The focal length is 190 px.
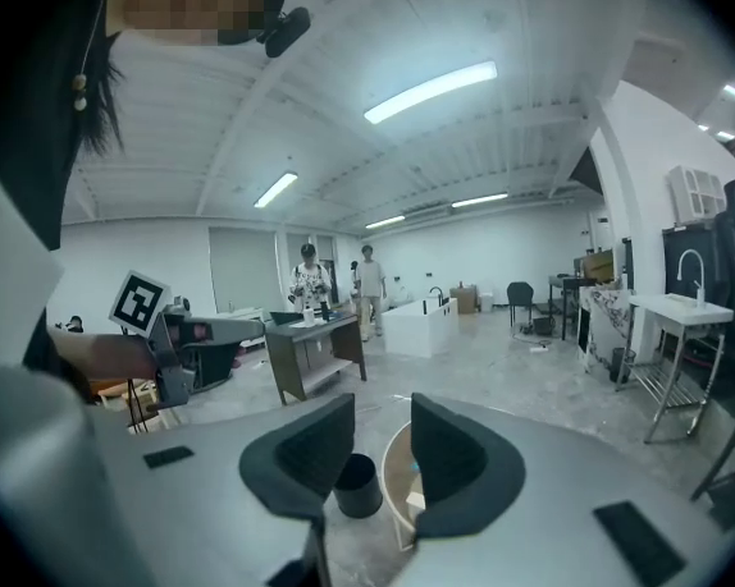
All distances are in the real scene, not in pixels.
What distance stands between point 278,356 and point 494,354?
7.727 ft

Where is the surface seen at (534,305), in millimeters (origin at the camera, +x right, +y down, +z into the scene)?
(4044, 245, 3735)

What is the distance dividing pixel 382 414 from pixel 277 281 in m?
3.820

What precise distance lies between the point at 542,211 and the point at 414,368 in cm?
490.8

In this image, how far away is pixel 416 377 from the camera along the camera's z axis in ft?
5.988

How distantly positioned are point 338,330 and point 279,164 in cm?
241.7

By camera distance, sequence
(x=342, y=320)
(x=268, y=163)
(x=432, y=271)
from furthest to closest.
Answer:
(x=432, y=271), (x=268, y=163), (x=342, y=320)

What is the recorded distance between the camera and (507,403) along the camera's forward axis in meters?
1.146

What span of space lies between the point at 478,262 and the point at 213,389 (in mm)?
5838

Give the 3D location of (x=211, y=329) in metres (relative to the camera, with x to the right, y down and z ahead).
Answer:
(-0.183, 0.040, 0.192)

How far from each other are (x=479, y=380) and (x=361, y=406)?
1.128m

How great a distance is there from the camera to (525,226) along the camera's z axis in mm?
3765

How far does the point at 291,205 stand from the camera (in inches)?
147.16

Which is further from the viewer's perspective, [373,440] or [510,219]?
[510,219]

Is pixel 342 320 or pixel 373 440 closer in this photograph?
pixel 373 440

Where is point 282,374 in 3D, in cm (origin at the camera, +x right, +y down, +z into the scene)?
(-71.6, 66.4, 147.0)

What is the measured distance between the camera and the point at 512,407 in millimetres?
1084

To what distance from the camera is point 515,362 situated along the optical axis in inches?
66.93

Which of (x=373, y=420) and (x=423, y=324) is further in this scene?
(x=423, y=324)

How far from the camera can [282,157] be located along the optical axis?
2209mm

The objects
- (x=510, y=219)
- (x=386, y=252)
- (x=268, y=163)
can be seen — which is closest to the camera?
(x=268, y=163)

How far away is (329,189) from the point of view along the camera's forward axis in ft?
10.527

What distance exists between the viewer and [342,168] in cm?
274.4
